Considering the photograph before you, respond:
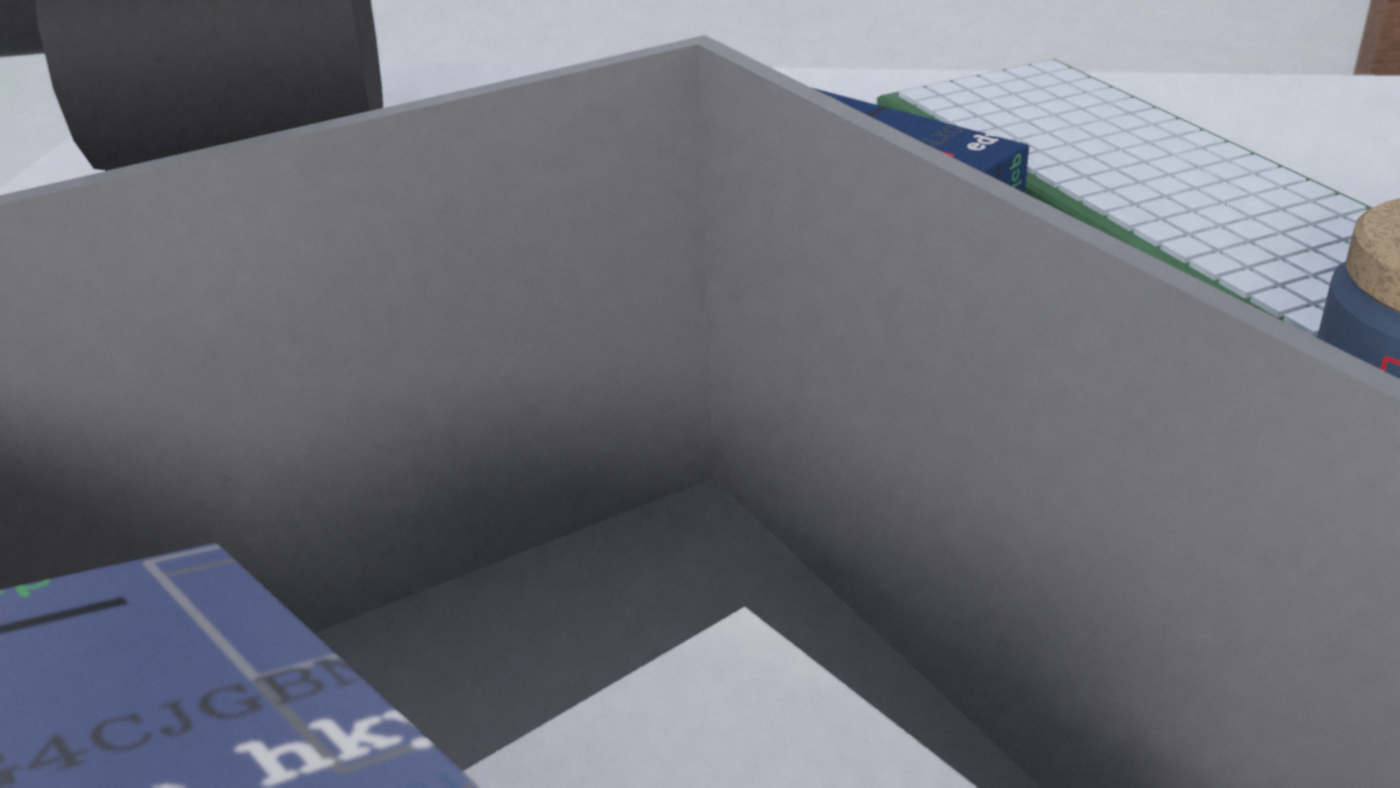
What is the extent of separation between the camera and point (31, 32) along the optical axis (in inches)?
25.24

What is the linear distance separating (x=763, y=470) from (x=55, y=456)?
0.732 feet

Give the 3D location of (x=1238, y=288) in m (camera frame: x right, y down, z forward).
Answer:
(0.235, -0.046, 0.594)

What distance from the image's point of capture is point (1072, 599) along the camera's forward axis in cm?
34.6

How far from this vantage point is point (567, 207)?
42.5 centimetres

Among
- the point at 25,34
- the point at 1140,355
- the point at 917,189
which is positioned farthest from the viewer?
the point at 25,34

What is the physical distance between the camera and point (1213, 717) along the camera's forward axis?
313 millimetres

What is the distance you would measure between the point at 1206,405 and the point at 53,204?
281 millimetres

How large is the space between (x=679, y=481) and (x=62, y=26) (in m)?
0.266

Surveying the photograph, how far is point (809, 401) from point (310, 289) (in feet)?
0.510

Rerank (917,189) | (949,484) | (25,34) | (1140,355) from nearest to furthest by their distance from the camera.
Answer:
(1140,355)
(917,189)
(949,484)
(25,34)

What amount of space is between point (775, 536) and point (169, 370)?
21.0 cm

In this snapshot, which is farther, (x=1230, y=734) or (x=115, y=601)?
(x=1230, y=734)

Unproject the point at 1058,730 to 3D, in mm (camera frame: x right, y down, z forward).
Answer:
(97, 91, 369)

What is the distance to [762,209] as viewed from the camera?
0.420 m

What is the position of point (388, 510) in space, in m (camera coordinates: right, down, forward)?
(-0.101, 0.038, 0.442)

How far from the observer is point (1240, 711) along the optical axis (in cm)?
30.5

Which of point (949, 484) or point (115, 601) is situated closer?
point (115, 601)

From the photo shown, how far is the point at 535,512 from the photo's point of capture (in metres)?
0.475

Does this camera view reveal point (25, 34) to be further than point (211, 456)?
Yes

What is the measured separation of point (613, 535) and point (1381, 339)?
0.834 feet

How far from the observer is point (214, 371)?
0.388 m

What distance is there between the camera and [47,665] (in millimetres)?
203
